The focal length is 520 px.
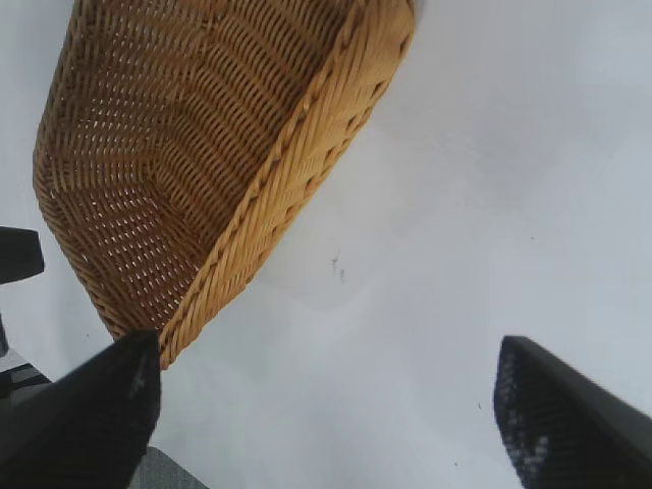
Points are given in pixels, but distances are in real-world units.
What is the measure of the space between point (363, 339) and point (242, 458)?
0.158 meters

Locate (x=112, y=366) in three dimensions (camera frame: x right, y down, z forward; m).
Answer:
(-0.040, 0.025, 0.098)

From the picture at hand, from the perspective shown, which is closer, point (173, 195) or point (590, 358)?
point (590, 358)

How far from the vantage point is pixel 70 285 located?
521mm

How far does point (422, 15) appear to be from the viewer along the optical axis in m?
0.265

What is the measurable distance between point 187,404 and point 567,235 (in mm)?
323

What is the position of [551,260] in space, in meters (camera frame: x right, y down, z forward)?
(0.103, 0.013, 0.243)

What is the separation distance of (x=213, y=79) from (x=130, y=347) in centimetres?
27.8

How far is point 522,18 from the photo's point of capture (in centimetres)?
23.8

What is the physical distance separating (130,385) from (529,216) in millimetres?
199

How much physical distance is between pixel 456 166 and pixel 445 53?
5.6 cm

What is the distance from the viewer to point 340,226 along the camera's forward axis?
310mm

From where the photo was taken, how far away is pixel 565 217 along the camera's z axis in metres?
0.237

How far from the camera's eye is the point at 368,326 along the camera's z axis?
307 millimetres

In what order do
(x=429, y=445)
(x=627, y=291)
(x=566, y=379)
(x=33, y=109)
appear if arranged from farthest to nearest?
1. (x=33, y=109)
2. (x=429, y=445)
3. (x=627, y=291)
4. (x=566, y=379)

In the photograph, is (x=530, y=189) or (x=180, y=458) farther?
(x=180, y=458)

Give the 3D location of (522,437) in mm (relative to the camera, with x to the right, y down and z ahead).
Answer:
(40, 42, 108)

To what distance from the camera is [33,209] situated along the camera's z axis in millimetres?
547

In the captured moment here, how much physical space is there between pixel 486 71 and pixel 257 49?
0.146 m

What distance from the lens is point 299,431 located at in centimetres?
35.2

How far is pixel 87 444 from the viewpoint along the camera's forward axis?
0.088 meters

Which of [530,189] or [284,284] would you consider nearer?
[530,189]

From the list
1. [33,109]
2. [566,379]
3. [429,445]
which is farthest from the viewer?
[33,109]
